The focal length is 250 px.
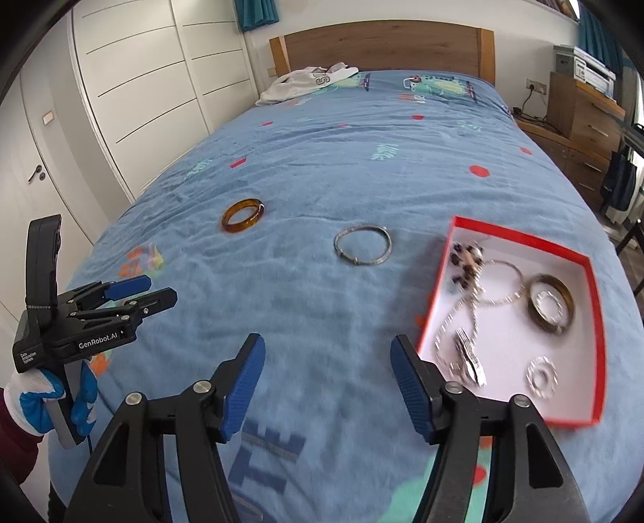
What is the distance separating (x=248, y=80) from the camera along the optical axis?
1.485 m

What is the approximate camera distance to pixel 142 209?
1.846ft

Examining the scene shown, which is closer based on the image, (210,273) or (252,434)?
(252,434)

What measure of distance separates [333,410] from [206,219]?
38.0cm

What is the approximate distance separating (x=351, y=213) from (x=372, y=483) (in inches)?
12.61

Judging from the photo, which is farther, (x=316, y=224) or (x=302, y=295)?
(x=316, y=224)

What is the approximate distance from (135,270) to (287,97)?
123.4 centimetres

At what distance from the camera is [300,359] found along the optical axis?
0.221 metres

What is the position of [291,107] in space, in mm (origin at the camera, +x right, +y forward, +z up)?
(-166, 952, 775)

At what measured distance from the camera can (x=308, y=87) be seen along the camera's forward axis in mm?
1096

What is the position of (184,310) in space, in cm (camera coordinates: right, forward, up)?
(-19.1, 29.1, -4.8)

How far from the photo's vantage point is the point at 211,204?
0.436 m

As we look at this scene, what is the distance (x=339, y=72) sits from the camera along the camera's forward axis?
1.055 metres

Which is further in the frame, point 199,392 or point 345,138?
point 345,138

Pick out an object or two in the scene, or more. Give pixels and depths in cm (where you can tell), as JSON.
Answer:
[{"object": "thin silver bangle", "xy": [363, 244]}, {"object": "red tray", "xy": [503, 328], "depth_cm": 20.1}, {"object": "amber bangle", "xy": [242, 215]}]

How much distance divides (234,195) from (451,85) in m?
1.200

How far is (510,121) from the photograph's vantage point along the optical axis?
707 millimetres

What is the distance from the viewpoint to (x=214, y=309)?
0.281m
